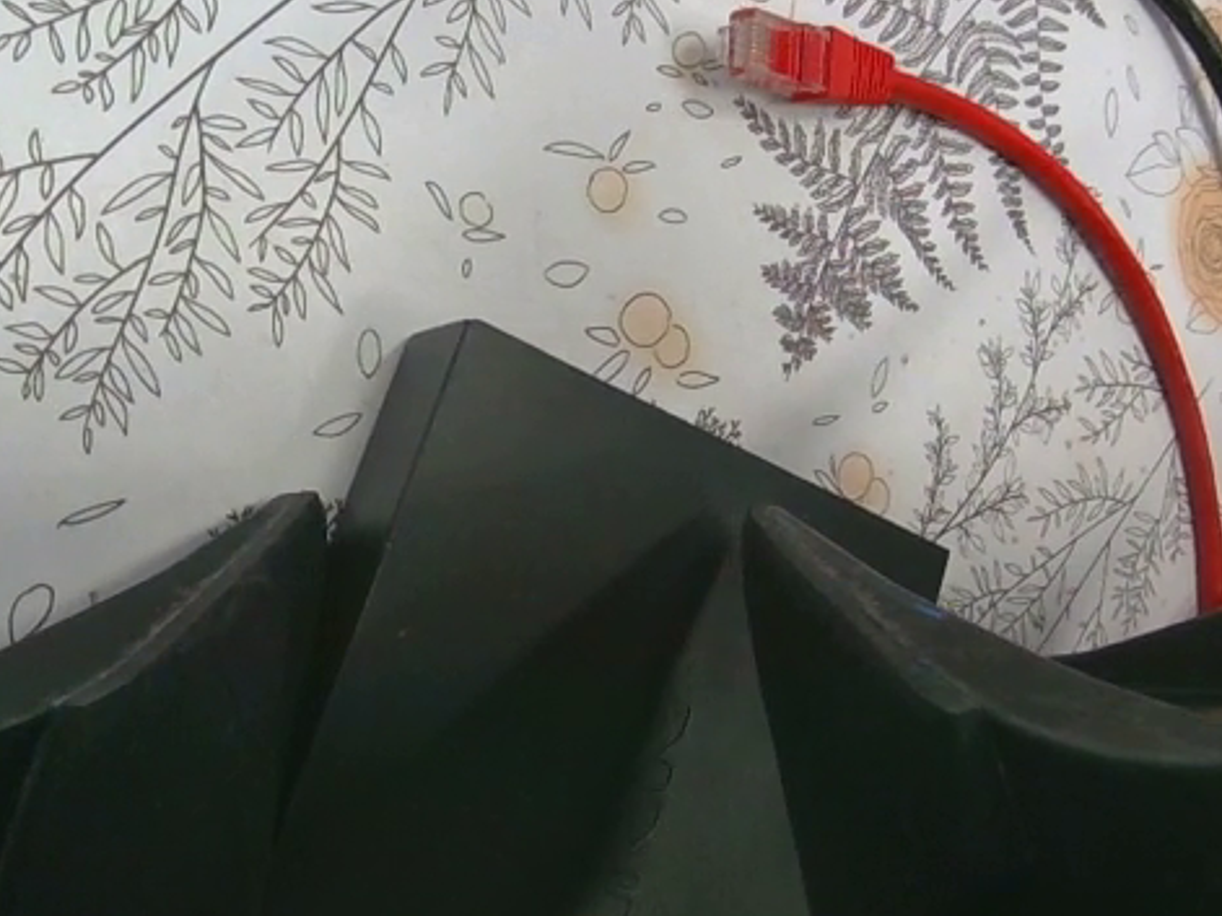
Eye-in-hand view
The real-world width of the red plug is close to 0.014 meters.
